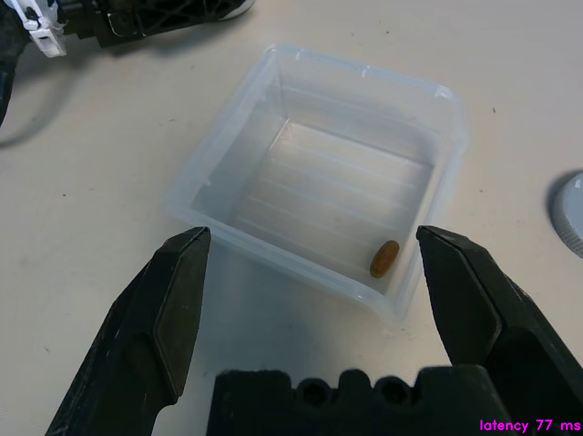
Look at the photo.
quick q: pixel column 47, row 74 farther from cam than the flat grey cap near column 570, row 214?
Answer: Yes.
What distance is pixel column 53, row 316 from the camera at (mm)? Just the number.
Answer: 153
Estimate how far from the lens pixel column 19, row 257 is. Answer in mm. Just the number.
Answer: 170
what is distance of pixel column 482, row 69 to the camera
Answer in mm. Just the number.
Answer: 187
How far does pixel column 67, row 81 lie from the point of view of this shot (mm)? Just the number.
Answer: 233
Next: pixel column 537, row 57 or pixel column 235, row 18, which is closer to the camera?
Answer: pixel column 537, row 57
